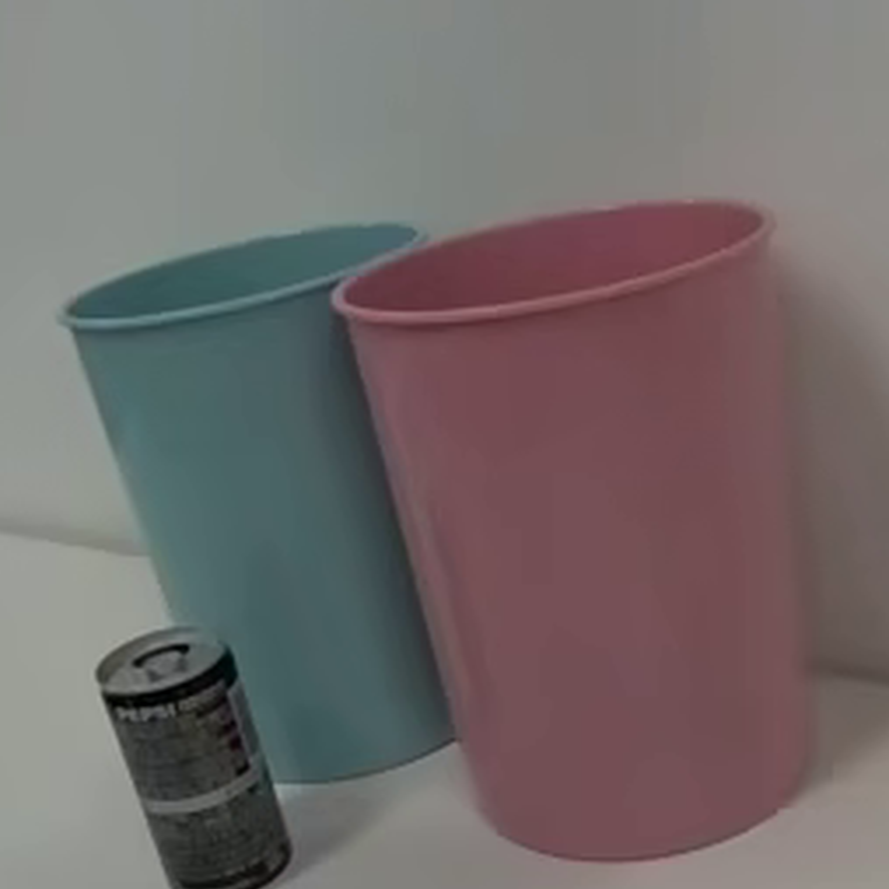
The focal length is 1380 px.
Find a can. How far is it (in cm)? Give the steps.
Position in the image: (194, 768)
Endpoints: (134, 786), (260, 744)
Apparent span = √((260 - 134)² + (786 - 744)²) = 133 px
Actual span ≈ 5.0 cm
Distance from the camera = focal length · actual span / apparent span = 1380 · 5.0 / 133 = 51.9 cm
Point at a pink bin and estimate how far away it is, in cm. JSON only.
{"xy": [603, 516], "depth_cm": 47.0}
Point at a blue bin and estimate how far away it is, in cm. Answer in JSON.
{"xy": [278, 495], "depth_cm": 56.8}
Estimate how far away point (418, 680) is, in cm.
62.2
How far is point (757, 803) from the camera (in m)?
0.535
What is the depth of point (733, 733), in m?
0.518
